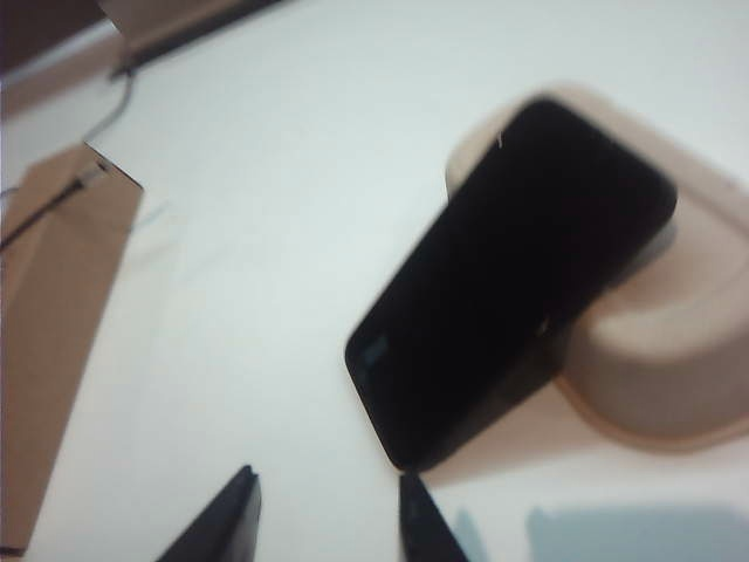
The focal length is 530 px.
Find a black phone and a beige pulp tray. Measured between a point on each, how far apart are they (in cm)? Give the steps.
Black phone: at (557, 205), depth ≈ 19.3 cm
Beige pulp tray: at (657, 374), depth ≈ 18.0 cm
Offset in the image plane ≈ 6.6 cm
Depth offset = 19.3 − 18.0 = 1.3 cm
Straight-line distance = √(offset in the image plane² + depth offset²) = √(6.6² + 1.3²) = 6.7 cm
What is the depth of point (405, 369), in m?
0.241
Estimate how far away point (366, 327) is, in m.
0.265
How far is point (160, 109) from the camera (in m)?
0.546
